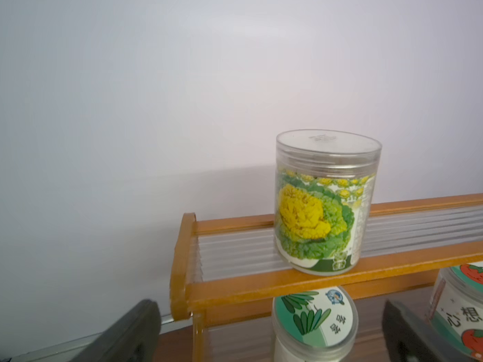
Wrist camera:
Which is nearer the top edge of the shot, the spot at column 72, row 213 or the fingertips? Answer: The spot at column 72, row 213
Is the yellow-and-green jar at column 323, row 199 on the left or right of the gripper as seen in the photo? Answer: Right
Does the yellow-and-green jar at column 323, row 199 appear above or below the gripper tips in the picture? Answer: Above
